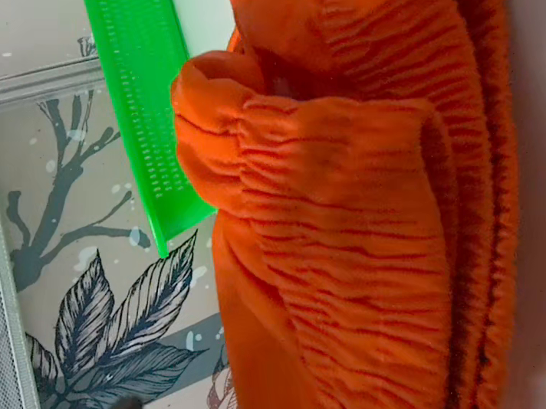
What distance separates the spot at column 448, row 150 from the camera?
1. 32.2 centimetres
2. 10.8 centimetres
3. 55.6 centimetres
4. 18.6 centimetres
2

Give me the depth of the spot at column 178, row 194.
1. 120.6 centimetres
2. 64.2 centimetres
2

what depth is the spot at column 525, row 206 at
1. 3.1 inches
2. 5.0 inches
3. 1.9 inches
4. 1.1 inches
2

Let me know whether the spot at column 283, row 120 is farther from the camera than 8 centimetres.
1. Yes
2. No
1

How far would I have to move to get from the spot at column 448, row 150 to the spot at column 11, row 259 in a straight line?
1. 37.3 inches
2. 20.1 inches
1

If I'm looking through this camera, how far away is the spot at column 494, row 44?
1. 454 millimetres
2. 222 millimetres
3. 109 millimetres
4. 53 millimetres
3

